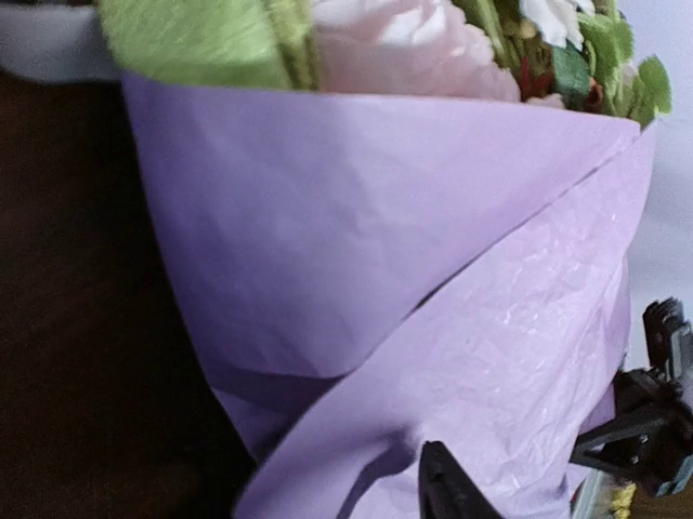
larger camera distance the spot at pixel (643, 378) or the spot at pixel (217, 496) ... the spot at pixel (643, 378)
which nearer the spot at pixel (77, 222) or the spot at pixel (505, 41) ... the spot at pixel (77, 222)
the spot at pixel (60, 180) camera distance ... 5.9 centimeters
